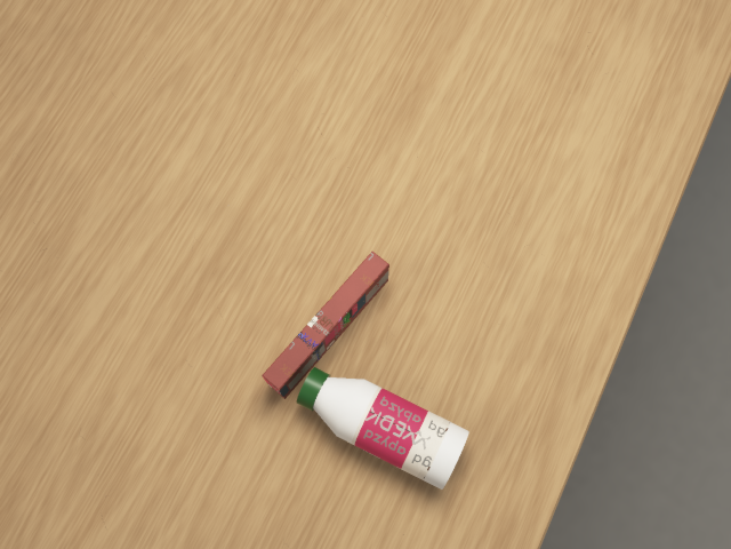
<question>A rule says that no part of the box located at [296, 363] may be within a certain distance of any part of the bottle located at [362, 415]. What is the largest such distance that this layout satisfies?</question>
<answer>Approx. 0.5 cm</answer>
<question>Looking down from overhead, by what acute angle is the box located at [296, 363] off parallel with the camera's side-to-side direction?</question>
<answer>Approx. 50°</answer>
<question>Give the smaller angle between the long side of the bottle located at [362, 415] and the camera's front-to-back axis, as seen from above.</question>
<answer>Approx. 63°</answer>
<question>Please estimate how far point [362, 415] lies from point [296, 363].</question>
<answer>Approx. 6.2 cm</answer>
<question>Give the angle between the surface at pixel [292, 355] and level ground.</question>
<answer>Approx. 0°</answer>
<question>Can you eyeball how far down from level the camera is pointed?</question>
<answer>Approx. 73°</answer>
